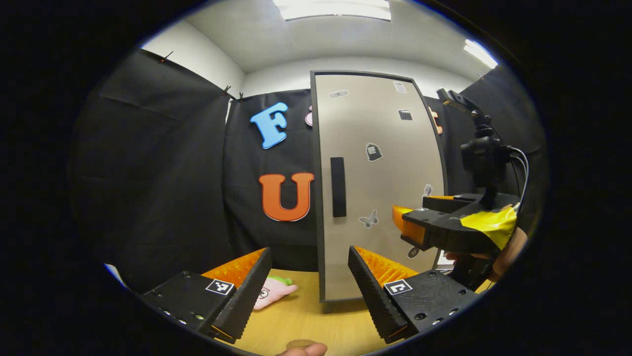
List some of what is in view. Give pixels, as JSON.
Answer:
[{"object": "worktop", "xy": [316, 322]}]

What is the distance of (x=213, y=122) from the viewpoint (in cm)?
72.4

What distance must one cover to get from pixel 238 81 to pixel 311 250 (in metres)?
2.033

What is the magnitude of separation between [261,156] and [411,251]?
84.8cm

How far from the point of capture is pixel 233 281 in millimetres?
76

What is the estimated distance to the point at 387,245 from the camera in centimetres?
33.2

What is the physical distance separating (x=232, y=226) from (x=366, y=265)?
887 millimetres

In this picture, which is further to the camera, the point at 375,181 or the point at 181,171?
the point at 181,171

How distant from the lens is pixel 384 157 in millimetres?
350

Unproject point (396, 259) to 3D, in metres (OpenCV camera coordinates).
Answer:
(0.217, 0.237, 0.327)

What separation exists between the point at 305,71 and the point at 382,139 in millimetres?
1542

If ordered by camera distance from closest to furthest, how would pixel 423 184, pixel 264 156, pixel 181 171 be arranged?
pixel 423 184, pixel 181 171, pixel 264 156

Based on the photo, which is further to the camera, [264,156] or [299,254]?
[264,156]

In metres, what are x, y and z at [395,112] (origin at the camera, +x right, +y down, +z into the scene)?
(0.224, -0.212, 0.358)

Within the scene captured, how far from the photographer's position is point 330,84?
0.378 metres

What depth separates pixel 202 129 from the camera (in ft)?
2.142

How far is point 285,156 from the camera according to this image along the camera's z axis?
835 millimetres

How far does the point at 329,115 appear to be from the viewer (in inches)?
14.39
